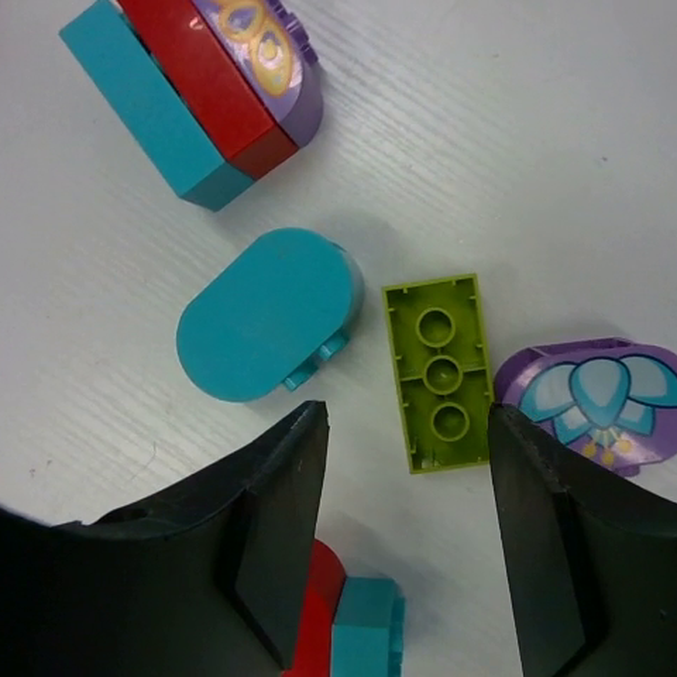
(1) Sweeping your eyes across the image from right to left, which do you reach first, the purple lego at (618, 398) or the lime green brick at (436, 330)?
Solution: The purple lego
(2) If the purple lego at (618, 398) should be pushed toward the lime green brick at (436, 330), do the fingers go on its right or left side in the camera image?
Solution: Right
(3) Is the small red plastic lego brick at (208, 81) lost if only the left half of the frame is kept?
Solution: No
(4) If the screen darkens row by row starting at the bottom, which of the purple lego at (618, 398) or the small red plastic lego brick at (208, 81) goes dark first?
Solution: The purple lego
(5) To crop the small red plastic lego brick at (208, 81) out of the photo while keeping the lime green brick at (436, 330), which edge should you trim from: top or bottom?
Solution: Top
